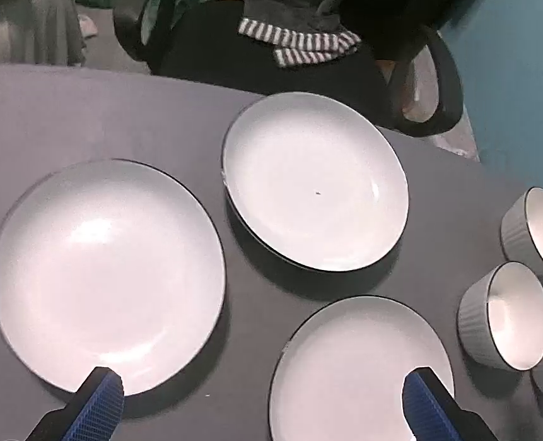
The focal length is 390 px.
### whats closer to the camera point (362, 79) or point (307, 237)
point (307, 237)

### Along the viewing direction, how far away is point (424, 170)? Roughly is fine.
38 centimetres

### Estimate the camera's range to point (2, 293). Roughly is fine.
23 centimetres

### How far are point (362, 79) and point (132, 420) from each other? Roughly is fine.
71 centimetres

